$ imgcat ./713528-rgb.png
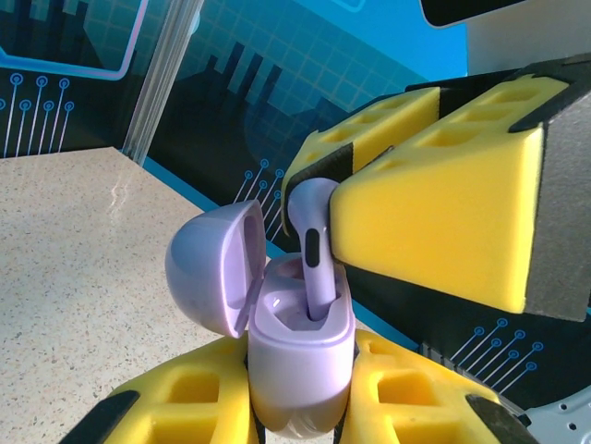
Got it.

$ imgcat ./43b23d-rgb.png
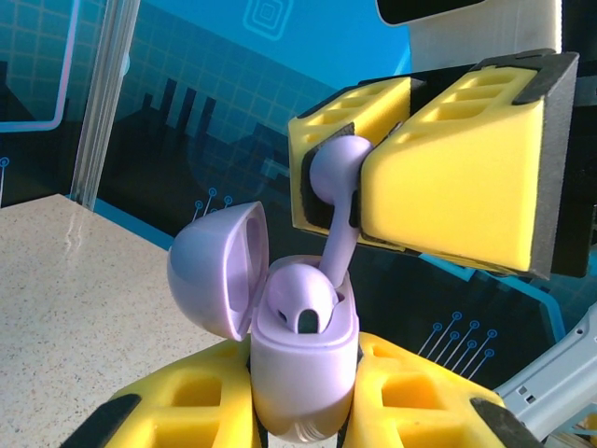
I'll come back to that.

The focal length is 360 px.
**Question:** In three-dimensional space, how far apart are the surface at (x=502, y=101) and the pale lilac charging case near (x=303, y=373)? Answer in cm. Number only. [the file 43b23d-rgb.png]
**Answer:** 7

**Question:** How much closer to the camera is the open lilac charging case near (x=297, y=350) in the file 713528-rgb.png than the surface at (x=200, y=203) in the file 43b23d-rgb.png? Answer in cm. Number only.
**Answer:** 69

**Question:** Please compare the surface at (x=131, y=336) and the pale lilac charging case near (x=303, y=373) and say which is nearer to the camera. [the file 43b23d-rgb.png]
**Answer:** pale lilac charging case near (x=303, y=373)

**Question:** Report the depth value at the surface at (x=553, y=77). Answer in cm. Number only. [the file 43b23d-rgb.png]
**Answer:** 8

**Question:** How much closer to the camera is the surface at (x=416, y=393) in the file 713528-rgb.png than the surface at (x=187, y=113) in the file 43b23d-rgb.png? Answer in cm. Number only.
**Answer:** 64

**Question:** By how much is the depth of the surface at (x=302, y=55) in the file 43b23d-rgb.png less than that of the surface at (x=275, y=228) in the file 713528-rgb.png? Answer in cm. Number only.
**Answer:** 13

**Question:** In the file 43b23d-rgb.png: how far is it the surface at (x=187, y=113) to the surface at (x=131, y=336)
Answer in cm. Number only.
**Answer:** 42

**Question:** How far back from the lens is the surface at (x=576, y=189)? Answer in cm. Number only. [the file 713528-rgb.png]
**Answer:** 7

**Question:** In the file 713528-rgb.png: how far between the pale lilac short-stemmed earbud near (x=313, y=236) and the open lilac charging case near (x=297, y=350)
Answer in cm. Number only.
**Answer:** 2

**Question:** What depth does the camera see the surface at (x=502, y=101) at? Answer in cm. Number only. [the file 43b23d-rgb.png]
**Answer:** 7

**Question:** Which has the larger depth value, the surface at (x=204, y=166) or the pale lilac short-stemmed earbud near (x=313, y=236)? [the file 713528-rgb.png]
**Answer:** surface at (x=204, y=166)

